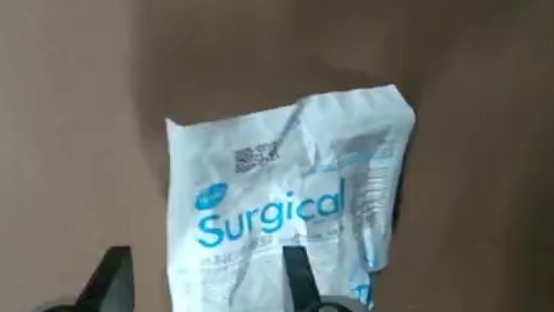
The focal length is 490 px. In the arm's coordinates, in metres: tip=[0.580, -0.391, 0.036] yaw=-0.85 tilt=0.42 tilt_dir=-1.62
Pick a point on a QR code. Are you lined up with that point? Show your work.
QR code: at (251, 157)
Where the gripper would land: (193, 220)
Offset right in the picture ≈ 0.024 m
Offset up in the picture ≈ 0.019 m
Picture right, in the arm's axes = (cos(yaw), sin(yaw)) = (cos(-0.85), sin(-0.85)) = (0.660, -0.751)
Picture up, in the arm's axes = (-sin(yaw), cos(yaw)) = (0.751, 0.660)
Move = offset right × picture right + offset up × picture up = 0.024 × (0.660, -0.751) + 0.019 × (0.751, 0.660) = (0.030, -0.005) m
Goal = tip + move = (0.580, -0.391) + (0.030, -0.005) = (0.610, -0.396) m
Length of the move = √(0.030² + (-0.005)²) = 0.030 m
Lined up (within 0.02 m)? 0.030 ≥ 0.02, so no
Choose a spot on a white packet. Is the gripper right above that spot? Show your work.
White packet: at (304, 173)
Where the gripper would land: (193, 220)
Offset right in the picture ≈ 0.044 m
Offset up in the picture ≈ 0.011 m
Picture right, in the arm's axes = (cos(yaw), sin(yaw)) = (cos(-0.85), sin(-0.85)) = (0.660, -0.751)
Picture up, in the arm's axes = (-sin(yaw), cos(yaw)) = (0.751, 0.660)
Move = offset right × picture right + offset up × picture up = 0.044 × (0.660, -0.751) + 0.011 × (0.751, 0.660) = (0.037, -0.026) m
Goal = tip + move = (0.580, -0.391) + (0.037, -0.026) = (0.617, -0.417) m
Length of the move = √(0.037² + (-0.026)²) = 0.045 m
Lined up (within 0.02 m)? 0.045 ≥ 0.02, so no
